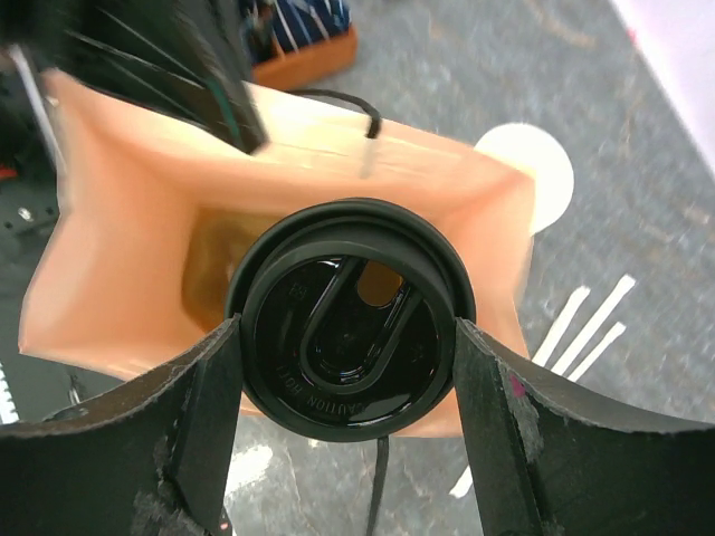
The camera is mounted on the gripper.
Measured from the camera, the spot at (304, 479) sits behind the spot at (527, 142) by 7.7 centimetres.
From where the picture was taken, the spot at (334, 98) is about 51.7 centimetres away.
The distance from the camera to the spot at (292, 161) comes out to 21.9 centimetres.
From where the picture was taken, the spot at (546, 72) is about 56.3 centimetres away.
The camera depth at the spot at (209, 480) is 10.6 centimetres.
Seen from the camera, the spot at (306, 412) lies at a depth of 14.7 centimetres.
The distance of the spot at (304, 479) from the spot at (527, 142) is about 37.7 centimetres.
